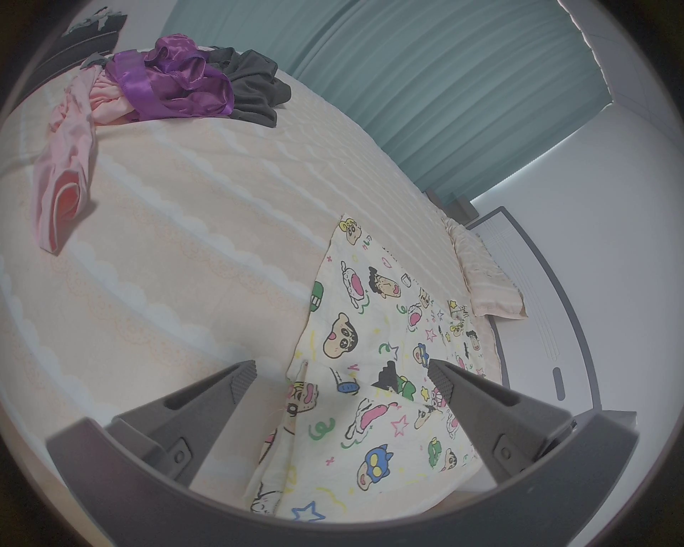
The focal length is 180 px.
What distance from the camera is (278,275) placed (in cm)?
17.1

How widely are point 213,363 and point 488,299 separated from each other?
93.3 centimetres

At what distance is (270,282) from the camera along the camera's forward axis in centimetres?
16.2

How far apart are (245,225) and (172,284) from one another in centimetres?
8.9

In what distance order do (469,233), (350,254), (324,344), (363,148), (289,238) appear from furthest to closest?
1. (469,233)
2. (363,148)
3. (350,254)
4. (289,238)
5. (324,344)

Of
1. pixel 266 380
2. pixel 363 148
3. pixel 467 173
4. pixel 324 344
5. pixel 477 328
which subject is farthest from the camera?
pixel 467 173

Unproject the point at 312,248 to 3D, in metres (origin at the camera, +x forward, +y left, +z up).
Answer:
(0.217, 0.034, 0.030)

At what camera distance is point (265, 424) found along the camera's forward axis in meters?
0.104

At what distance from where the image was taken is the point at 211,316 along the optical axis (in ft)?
0.384

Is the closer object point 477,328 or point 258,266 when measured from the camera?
point 258,266

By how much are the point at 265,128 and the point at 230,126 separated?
0.270 ft

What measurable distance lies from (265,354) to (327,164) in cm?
37.4

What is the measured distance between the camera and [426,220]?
30.43 inches

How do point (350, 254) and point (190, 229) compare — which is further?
point (350, 254)

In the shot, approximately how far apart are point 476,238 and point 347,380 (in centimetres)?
135.0

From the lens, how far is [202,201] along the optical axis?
0.145 meters

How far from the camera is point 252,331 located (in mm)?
133

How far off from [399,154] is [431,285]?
1.293 m

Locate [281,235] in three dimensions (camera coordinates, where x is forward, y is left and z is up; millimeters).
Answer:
(194, 65, 42)

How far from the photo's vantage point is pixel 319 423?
113 millimetres

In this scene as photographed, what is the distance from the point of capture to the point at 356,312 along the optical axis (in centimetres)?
21.5

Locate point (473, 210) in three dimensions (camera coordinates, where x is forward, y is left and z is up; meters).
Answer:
(1.326, -1.144, 0.548)

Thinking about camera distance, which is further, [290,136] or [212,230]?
[290,136]
